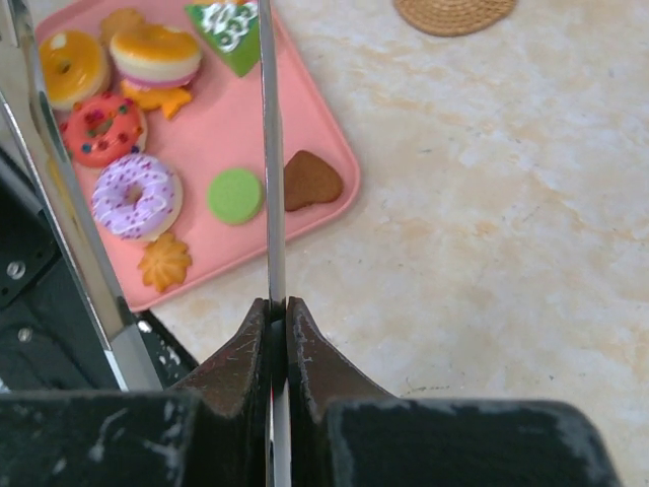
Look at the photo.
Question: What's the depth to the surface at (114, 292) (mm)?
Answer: 124

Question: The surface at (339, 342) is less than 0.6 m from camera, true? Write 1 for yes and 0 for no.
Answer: 1

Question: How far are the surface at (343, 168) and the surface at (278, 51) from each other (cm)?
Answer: 12.2

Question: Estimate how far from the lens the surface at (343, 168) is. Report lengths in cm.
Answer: 33.4

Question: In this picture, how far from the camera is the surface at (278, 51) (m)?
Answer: 0.366

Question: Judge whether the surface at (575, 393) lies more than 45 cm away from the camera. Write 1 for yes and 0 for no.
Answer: 0

